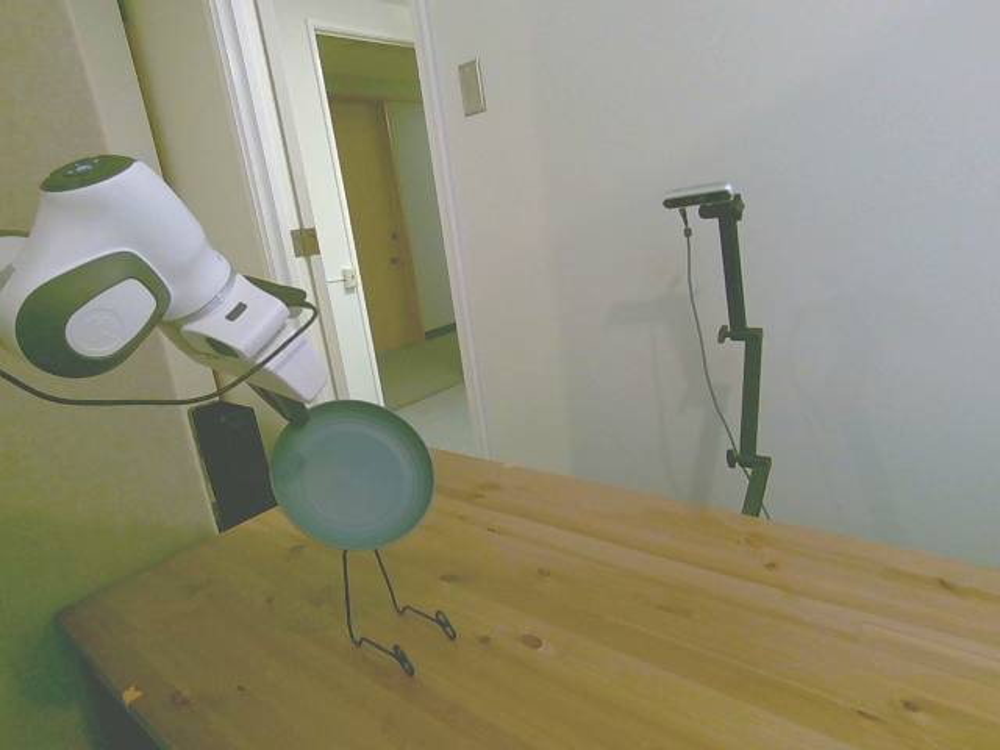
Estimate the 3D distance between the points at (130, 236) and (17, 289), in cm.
8.5
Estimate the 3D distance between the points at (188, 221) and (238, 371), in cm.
17.4
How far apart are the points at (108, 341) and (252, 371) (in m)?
0.153
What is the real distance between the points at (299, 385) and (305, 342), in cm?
4.1
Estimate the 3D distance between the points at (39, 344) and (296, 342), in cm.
19.6
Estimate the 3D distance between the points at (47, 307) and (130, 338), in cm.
5.9
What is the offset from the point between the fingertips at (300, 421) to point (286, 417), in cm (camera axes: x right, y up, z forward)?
-1.0, 0.5, -1.9
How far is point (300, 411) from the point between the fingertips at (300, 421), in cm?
2.5
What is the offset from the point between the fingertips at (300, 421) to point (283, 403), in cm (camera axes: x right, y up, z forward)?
-0.2, 2.3, -5.2
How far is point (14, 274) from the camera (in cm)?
46.2
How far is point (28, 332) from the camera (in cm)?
44.7
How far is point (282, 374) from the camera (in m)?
0.576
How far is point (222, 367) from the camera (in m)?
0.665
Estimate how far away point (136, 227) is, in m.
0.488
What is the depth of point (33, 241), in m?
0.465
